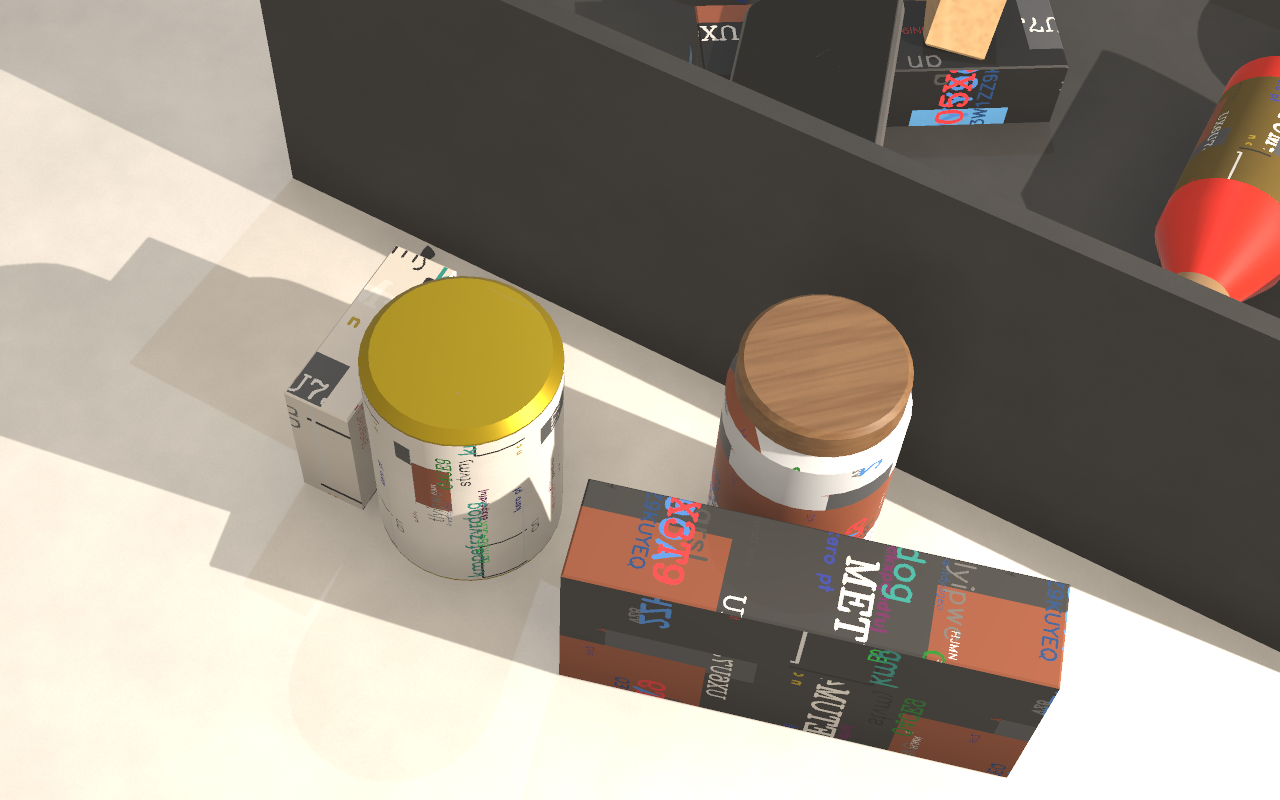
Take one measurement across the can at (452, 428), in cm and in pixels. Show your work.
Real size ~ 7.1 cm
Edges: (367, 428), (563, 428)
Size in the image = 563 - 367 = 196 px
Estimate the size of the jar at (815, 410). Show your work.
Real size ~ 8.2 cm
Edges: (791, 522), (840, 297)
Size in the image = sqrt((840 - 791)**2 + (522 - 297)**2) = 230 px
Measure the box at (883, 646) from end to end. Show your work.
Real size ~ 17.4 cm
Edges: (561, 575), (1059, 685)
Size in the image = sqrt((1059 - 561)**2 + (685 - 575)**2) = 510 px
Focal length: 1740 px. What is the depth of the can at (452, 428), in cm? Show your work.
Depth = focal length * real size / size in the image = 1740 * 7.1 / 196 = 63.0 cm
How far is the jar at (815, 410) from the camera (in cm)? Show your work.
Depth = focal length * real size / size in the image = 1740 * 8.2 / 230 = 62.0 cm
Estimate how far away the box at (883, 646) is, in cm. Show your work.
Depth = focal length * real size / size in the image = 1740 * 17.4 / 510 = 59.4 cm
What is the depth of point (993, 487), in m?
0.710
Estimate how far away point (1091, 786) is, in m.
0.661
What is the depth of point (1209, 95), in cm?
85.8
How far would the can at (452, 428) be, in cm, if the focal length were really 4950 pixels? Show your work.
Depth = focal length * real size / size in the image = 4950 * 7.1 / 196 = 179.3 cm
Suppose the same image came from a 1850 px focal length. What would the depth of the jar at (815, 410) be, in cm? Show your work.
Depth = focal length * real size / size in the image = 1850 * 8.2 / 230 = 66.0 cm
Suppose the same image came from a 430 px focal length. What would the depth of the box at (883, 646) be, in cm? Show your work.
Depth = focal length * real size / size in the image = 430 * 17.4 / 510 = 14.7 cm
